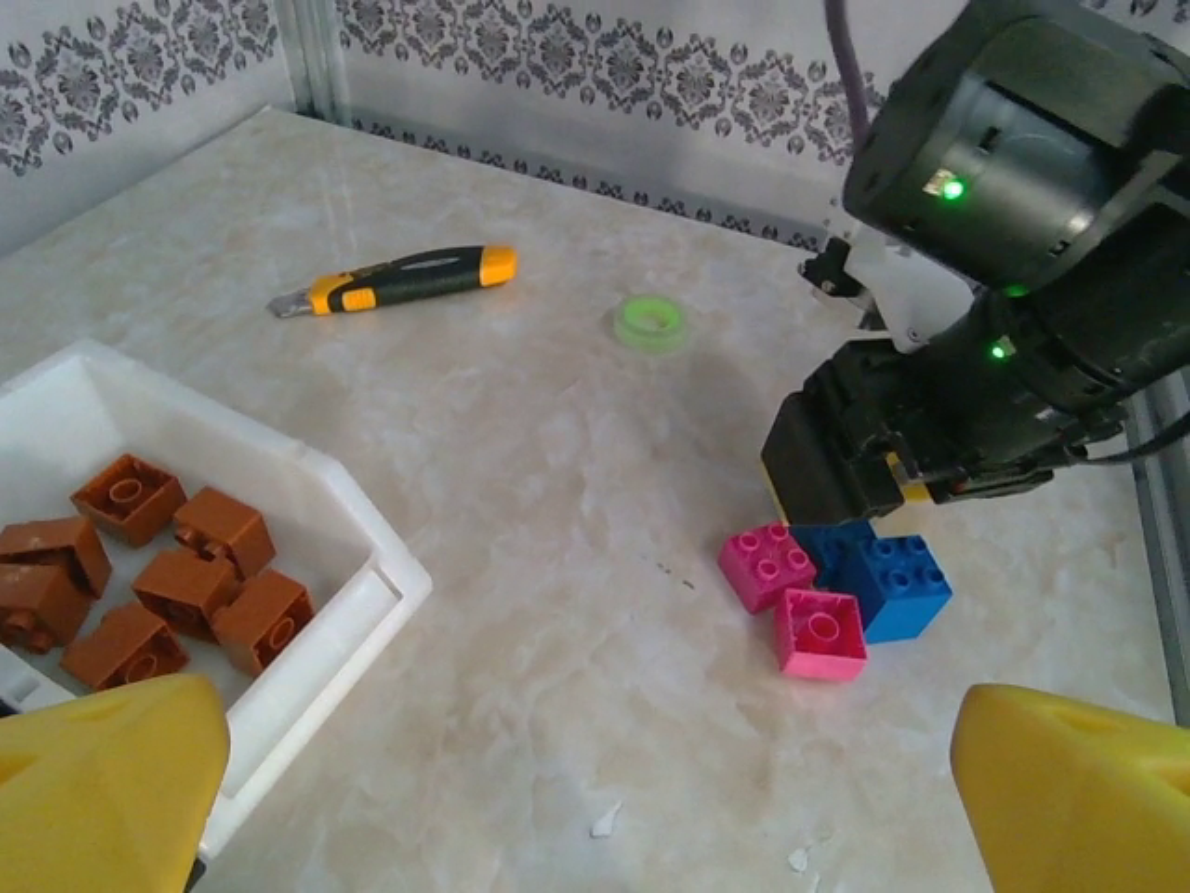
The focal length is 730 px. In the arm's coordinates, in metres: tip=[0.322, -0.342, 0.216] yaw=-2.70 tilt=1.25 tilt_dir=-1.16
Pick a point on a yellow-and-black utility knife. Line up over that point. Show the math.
Yellow-and-black utility knife: at (400, 279)
Spot straight below the gripper: below the picture
Gap right in the picture ≈ -0.105 m
Gap up in the picture ≈ 0.360 m
Picture right, in the arm's axes = (cos(yaw), sin(yaw)) = (cos(-2.70), sin(-2.70)) = (-0.904, -0.427)
Picture up, in the arm's axes = (-sin(yaw), cos(yaw)) = (0.427, -0.904)
Move = gap right × picture right + gap up × picture up = -0.105 × (-0.904, -0.427) + 0.360 × (0.427, -0.904) = (0.249, -0.281) m
Target = tip + move = (0.322, -0.342) + (0.249, -0.281) = (0.571, -0.623) m
Length of the move = √(0.249² + (-0.281)²) = 0.375 m
Lined up to begin with (within 0.02 m)? 0.375 ≥ 0.02, so no
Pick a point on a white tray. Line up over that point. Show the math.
White tray: at (354, 559)
Spot straight below the gripper: below the picture
Gap right in the picture ≈ -0.084 m
Gap up in the picture ≈ 0.140 m
Picture right, in the arm's axes = (cos(yaw), sin(yaw)) = (cos(-2.70), sin(-2.70)) = (-0.904, -0.427)
Picture up, in the arm's axes = (-sin(yaw), cos(yaw)) = (0.427, -0.904)
Move = gap right × picture right + gap up × picture up = -0.084 × (-0.904, -0.427) + 0.140 × (0.427, -0.904) = (0.136, -0.091) m
Target = tip + move = (0.322, -0.342) + (0.136, -0.091) = (0.458, -0.433) m
Length of the move = √(0.136² + (-0.091)²) = 0.164 m
Lined up to begin with (within 0.02 m)? 0.164 ≥ 0.02, so no
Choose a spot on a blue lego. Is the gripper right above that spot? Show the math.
Blue lego: at (893, 581)
Spot straight below the gripper: below the picture
Gap right in the picture ≈ 0.139 m
Gap up in the picture ≈ 0.135 m
Picture right, in the arm's axes = (cos(yaw), sin(yaw)) = (cos(-2.70), sin(-2.70)) = (-0.904, -0.427)
Picture up, in the arm's axes = (-sin(yaw), cos(yaw)) = (0.427, -0.904)
Move = gap right × picture right + gap up × picture up = 0.139 × (-0.904, -0.427) + 0.135 × (0.427, -0.904) = (-0.068, -0.181) m
Target = tip + move = (0.322, -0.342) + (-0.068, -0.181) = (0.254, -0.523) m
Length of the move = √((-0.068)² + (-0.181)²) = 0.193 m
Lined up (within 0.02 m)? 0.193 ≥ 0.02, so no
